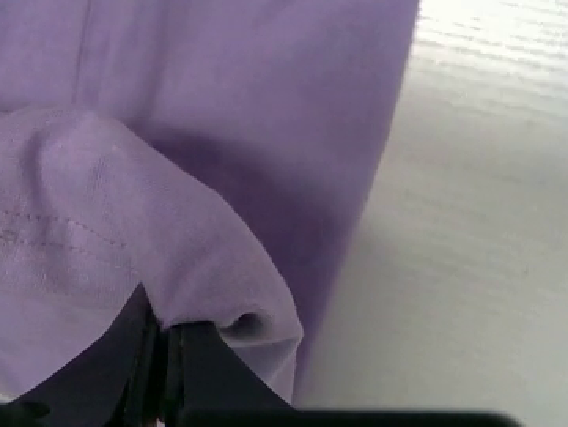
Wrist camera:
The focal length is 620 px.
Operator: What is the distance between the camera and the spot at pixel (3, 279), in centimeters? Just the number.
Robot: 16.3
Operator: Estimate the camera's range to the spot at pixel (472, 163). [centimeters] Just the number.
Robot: 21.9
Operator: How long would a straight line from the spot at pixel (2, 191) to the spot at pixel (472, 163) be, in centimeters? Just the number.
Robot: 15.2
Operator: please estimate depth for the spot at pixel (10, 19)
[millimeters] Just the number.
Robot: 237
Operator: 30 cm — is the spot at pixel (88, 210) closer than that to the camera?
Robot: yes
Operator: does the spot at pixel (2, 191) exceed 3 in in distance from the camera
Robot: yes
